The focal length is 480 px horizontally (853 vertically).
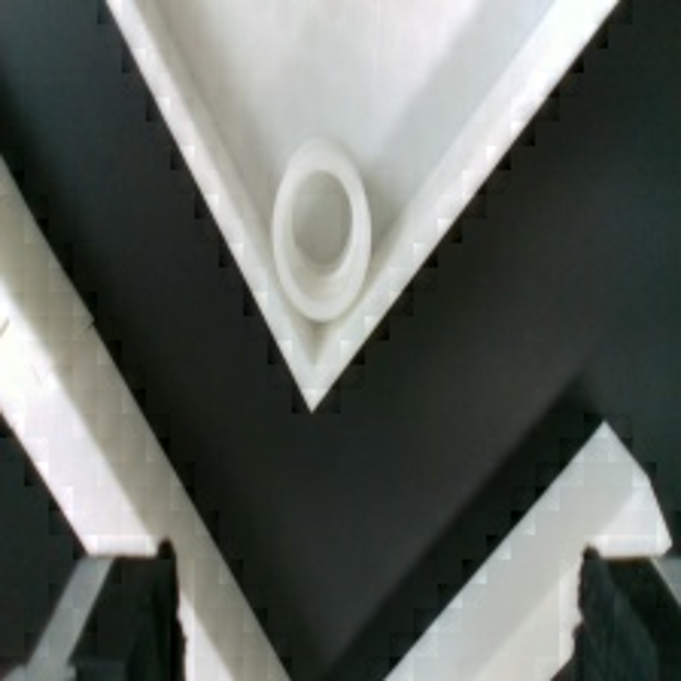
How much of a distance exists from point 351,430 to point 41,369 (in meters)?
0.112

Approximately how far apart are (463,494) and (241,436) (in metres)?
0.095

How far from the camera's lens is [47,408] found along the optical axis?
0.165 meters

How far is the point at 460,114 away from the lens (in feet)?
0.585

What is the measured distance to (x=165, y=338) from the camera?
190 millimetres

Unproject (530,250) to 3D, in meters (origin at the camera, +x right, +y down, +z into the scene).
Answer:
(0.072, -0.019, 0.188)

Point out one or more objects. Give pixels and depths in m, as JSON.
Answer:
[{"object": "round socket", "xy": [323, 235], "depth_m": 0.185}, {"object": "slab", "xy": [214, 107], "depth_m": 0.175}]

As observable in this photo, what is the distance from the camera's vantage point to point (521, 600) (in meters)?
0.190

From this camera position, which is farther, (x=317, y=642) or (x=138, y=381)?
(x=317, y=642)

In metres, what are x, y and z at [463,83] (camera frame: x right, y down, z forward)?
(0.043, -0.052, 0.177)

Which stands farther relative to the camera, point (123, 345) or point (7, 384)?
point (123, 345)

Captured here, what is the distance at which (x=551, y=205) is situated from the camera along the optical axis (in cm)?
18.6

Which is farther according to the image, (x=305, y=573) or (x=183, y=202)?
(x=305, y=573)

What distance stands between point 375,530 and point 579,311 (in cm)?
9.7

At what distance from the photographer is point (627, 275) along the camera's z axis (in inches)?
7.54

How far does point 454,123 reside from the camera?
0.586ft

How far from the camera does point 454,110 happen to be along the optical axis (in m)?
0.178

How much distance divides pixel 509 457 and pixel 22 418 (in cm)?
18.4
